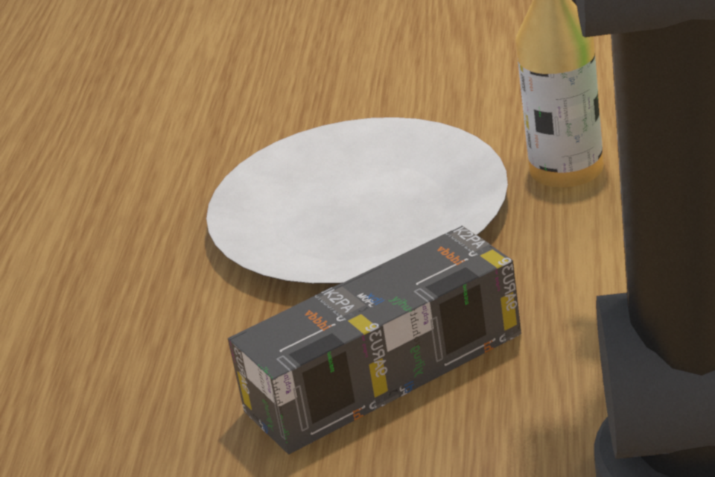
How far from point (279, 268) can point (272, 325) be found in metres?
0.164

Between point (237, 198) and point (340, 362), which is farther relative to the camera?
point (237, 198)

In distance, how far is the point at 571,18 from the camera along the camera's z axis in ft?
4.904

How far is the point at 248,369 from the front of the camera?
1317 mm

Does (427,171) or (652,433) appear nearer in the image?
(652,433)

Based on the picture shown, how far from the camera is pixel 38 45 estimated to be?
194.4 centimetres

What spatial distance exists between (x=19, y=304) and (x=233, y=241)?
0.615 feet

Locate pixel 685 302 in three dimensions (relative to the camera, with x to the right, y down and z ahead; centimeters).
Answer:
(19.7, 3.8, 109.3)

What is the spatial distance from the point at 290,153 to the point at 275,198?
0.061m

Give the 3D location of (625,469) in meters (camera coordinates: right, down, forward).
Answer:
(0.177, 0.152, 1.202)

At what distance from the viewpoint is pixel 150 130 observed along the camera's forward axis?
175.4 centimetres

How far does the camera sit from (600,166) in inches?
61.93

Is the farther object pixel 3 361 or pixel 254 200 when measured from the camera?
pixel 254 200

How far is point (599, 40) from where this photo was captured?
1776 millimetres

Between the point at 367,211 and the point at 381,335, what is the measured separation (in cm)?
26.8

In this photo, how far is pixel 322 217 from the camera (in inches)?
61.89

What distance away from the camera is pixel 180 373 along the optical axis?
1420 mm

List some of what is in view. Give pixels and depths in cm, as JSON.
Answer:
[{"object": "plate", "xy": [353, 197], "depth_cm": 159.2}]
